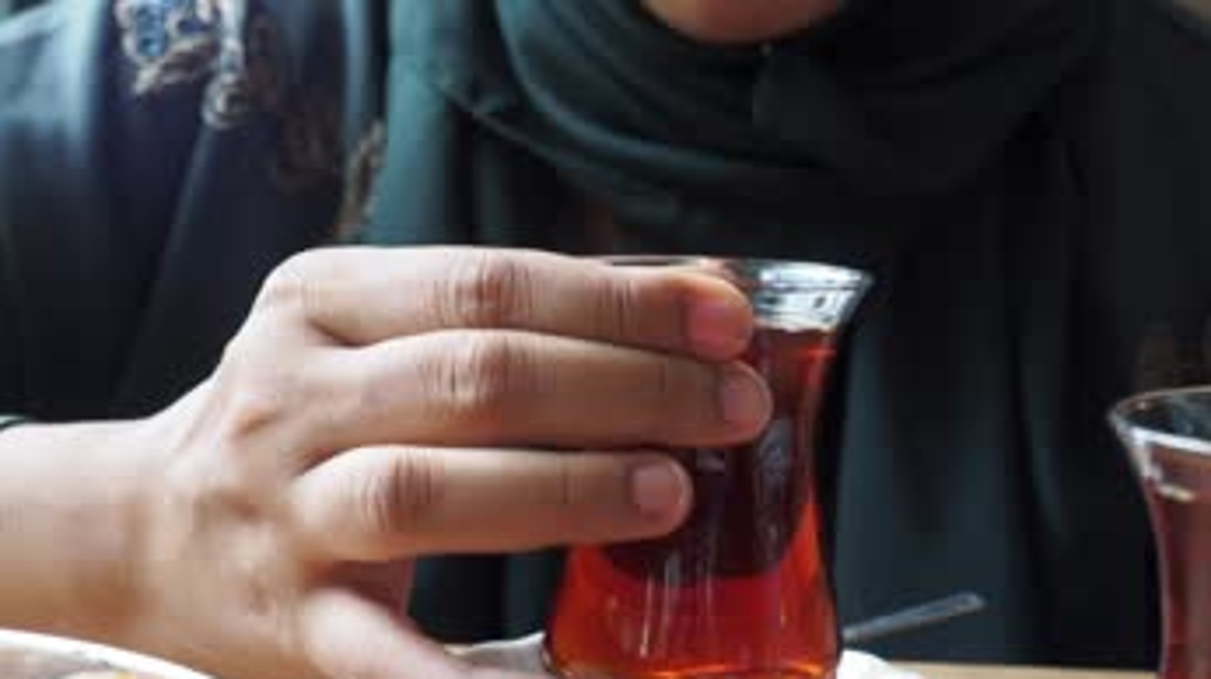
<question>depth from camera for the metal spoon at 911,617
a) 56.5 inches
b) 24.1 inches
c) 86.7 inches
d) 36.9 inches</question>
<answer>b) 24.1 inches</answer>
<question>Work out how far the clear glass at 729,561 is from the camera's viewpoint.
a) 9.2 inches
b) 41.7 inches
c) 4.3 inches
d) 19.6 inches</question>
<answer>d) 19.6 inches</answer>
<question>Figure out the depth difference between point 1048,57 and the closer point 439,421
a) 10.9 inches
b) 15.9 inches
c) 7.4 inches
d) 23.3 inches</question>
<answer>a) 10.9 inches</answer>
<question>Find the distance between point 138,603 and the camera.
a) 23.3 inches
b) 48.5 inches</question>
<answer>a) 23.3 inches</answer>
